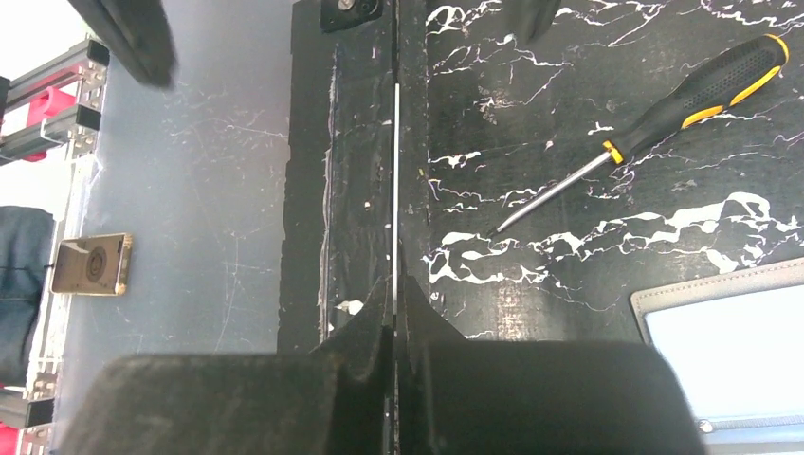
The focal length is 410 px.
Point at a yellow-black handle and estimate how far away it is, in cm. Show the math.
Pixel: (738, 71)
Opposite edges: (685, 79), (708, 117)
Span in pixels = √((708 - 685)² + (117 - 79)²) = 44 px
Real span ≈ 2.6 cm
Distance = focal length × real span / span in pixels = 410 × 2.6 / 44 = 24.2 cm
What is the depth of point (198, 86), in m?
0.514
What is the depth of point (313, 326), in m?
0.368
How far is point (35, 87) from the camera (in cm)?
69.3
